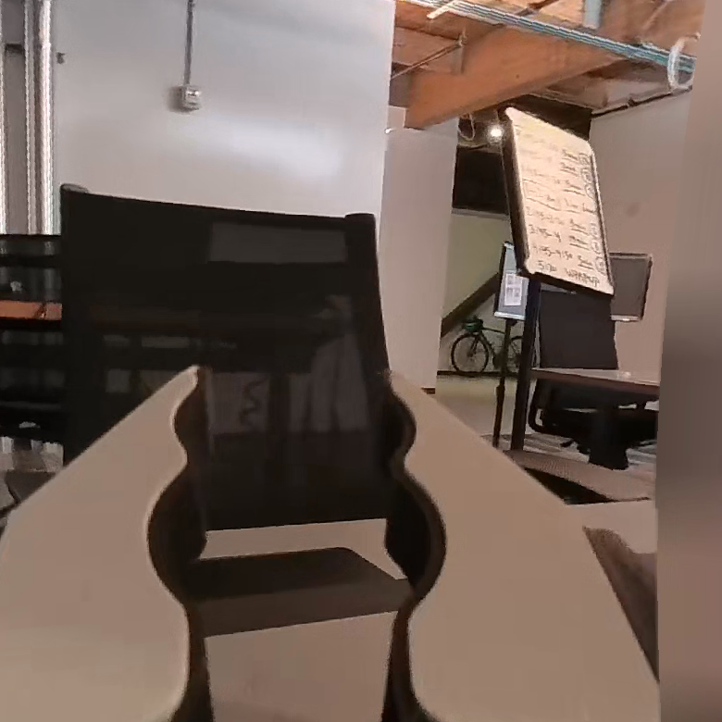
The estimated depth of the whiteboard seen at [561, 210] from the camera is 139.6 cm.
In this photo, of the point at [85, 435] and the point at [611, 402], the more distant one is the point at [611, 402].
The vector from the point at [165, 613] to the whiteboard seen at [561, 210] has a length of 139.6 cm.
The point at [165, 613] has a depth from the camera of 7.7 cm.
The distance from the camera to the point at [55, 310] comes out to 147.8 cm.
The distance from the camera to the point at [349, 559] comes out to 50.7 cm.
